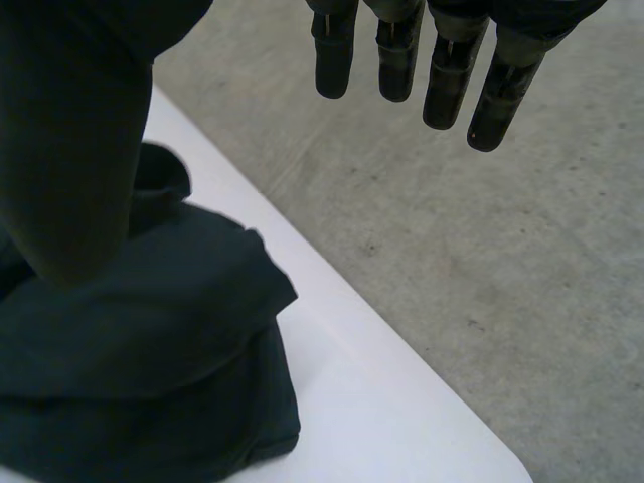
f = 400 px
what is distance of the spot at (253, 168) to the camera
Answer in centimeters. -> 75.9 centimeters
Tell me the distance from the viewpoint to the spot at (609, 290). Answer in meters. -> 0.556 meters
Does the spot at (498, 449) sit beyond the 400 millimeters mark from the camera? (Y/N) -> Y
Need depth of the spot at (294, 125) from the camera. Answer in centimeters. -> 71.3 centimeters
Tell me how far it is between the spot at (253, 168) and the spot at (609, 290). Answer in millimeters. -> 610 millimeters
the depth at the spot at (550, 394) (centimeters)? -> 60.9 centimeters
